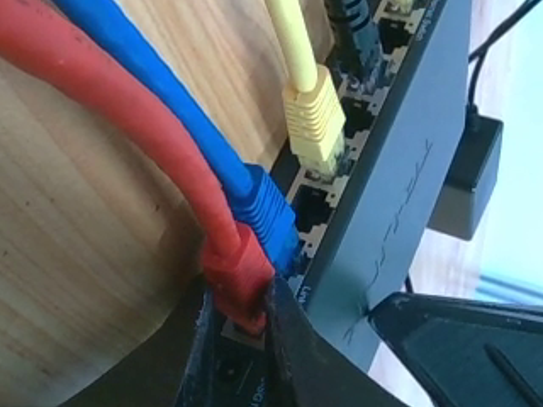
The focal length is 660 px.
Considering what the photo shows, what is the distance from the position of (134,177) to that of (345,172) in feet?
0.219

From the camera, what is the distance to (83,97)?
0.090 m

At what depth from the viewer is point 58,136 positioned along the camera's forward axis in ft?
0.324

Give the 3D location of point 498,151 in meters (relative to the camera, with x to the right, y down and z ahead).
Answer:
(0.126, -0.029, 0.374)

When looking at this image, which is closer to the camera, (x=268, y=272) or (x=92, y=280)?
(x=92, y=280)

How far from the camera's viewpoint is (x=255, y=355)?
5.81 inches

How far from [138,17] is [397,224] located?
126mm

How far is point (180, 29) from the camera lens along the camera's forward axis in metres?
0.121

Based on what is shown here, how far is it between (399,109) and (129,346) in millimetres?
94

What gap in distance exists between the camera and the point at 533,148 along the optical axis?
2.308 ft

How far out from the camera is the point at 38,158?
9.6cm

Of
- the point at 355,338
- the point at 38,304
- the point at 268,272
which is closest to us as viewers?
the point at 38,304

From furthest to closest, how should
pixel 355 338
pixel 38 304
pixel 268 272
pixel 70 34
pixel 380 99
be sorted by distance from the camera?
pixel 355 338 → pixel 380 99 → pixel 268 272 → pixel 38 304 → pixel 70 34

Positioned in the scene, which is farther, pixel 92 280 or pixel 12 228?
pixel 92 280

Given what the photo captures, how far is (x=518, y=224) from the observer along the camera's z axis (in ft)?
2.751

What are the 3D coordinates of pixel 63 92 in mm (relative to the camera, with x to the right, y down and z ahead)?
(-29, -15, 90)

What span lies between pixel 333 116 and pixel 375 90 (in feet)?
0.094

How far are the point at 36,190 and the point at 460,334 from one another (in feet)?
0.493

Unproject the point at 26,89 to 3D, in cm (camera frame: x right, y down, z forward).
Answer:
(-3.4, -1.6, 9.0)

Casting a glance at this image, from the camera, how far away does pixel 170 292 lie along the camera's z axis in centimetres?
14.4

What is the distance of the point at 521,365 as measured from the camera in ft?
0.675

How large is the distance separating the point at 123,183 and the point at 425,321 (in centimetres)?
12.4

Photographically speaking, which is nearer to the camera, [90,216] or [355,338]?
[90,216]
